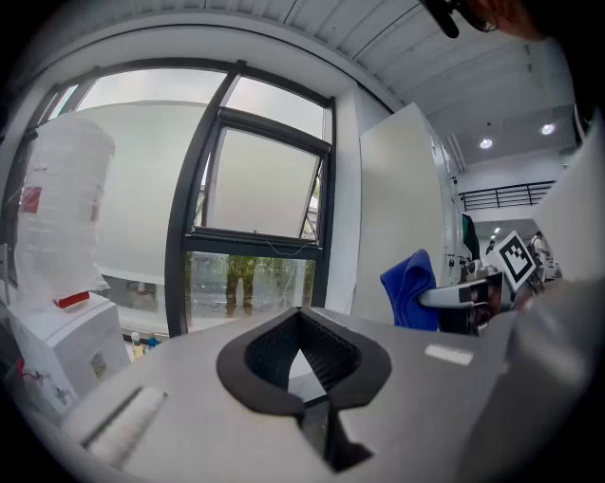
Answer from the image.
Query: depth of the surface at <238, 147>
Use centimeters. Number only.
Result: 86.1
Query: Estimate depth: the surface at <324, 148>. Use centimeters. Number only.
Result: 101.2
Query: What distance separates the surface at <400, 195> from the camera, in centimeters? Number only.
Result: 57.8
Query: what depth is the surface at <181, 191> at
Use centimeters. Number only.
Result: 57.5
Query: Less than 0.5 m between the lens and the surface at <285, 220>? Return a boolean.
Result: false
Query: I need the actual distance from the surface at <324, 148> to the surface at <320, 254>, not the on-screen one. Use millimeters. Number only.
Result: 834
